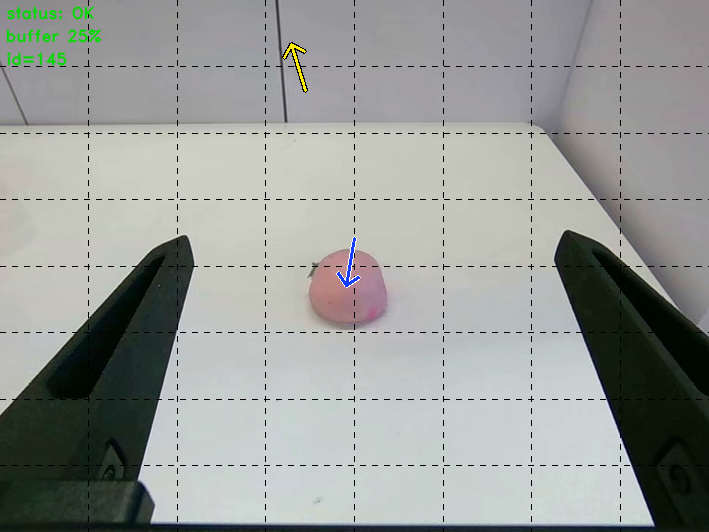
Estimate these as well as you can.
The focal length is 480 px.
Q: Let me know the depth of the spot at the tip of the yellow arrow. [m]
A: 0.619 m.
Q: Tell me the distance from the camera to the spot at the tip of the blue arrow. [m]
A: 0.345 m.
